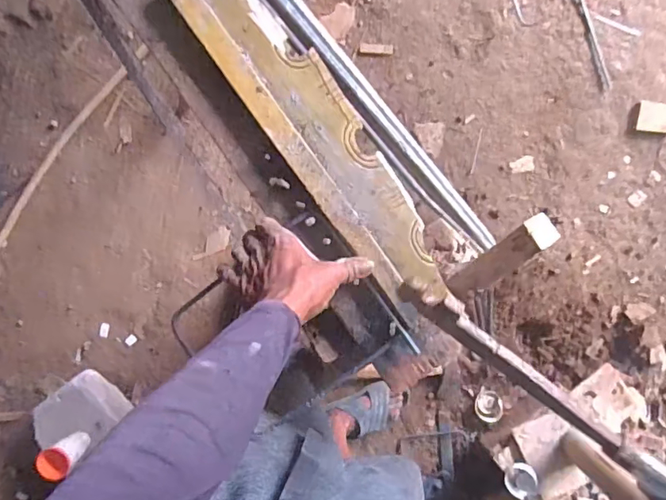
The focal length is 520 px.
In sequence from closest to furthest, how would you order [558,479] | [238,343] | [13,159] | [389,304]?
1. [238,343]
2. [389,304]
3. [558,479]
4. [13,159]

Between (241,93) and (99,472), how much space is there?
0.391 m

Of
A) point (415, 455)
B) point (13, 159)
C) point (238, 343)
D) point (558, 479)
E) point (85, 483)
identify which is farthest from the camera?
point (13, 159)

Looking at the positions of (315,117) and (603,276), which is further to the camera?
(603,276)

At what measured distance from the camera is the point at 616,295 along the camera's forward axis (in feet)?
4.198

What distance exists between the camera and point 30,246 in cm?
146.1

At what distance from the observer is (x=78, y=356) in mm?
1468

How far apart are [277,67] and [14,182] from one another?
1309mm

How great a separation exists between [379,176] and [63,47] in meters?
1.228

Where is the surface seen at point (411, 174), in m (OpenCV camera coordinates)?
(0.128, -0.122, 0.844)

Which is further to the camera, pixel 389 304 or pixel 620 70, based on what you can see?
pixel 620 70

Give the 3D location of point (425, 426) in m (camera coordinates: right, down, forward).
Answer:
(0.256, 0.485, 1.399)

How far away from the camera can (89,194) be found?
1430 millimetres

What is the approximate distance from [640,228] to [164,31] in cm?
118.7

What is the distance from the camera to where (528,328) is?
1282 mm

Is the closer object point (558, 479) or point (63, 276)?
point (558, 479)

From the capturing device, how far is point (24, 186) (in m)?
1.487

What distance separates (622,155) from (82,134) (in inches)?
55.08

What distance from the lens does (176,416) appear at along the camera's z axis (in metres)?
0.351

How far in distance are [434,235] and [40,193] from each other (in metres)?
1.299

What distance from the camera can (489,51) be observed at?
4.185 feet

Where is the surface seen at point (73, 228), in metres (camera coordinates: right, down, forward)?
(-0.700, -0.057, 1.447)

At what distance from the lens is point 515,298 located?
4.143 ft
